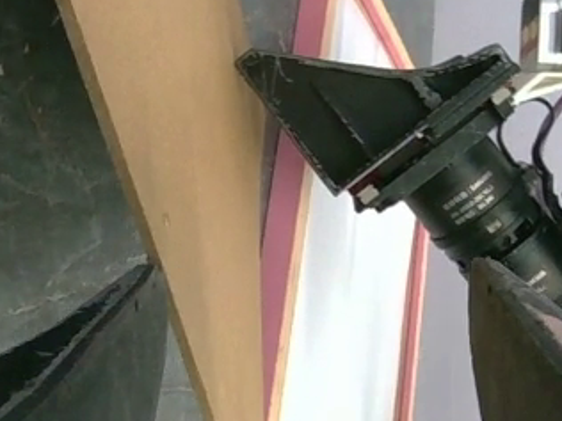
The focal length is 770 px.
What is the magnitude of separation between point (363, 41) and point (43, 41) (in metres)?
0.36

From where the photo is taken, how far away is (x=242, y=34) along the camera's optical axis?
0.42 metres

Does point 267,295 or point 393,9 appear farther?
point 393,9

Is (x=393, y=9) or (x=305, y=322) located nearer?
(x=305, y=322)

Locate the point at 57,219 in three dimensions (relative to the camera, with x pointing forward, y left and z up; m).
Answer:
(0.299, 0.085, -0.003)

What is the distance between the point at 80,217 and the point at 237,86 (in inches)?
3.86

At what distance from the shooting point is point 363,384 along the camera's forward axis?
64.0 cm

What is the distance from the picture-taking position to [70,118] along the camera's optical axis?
0.30 metres

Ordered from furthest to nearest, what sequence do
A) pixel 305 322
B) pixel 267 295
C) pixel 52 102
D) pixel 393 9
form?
pixel 393 9
pixel 305 322
pixel 267 295
pixel 52 102

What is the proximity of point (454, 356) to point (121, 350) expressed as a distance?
749 millimetres

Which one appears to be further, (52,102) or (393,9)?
(393,9)

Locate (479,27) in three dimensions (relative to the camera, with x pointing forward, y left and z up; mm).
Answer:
(890, -235, 217)

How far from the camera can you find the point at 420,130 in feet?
1.13

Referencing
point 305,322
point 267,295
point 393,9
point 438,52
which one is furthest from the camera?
point 438,52

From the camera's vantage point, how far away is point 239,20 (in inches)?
15.94

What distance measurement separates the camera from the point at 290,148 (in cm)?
47.7

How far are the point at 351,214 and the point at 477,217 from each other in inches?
9.10

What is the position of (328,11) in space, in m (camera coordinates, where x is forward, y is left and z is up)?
(0.504, -0.032, 0.132)

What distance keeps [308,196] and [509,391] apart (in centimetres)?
36.5

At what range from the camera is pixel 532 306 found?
115 mm

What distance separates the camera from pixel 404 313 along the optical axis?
2.466 ft

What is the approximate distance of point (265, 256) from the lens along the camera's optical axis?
45.9 cm

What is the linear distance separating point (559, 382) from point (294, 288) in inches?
14.68
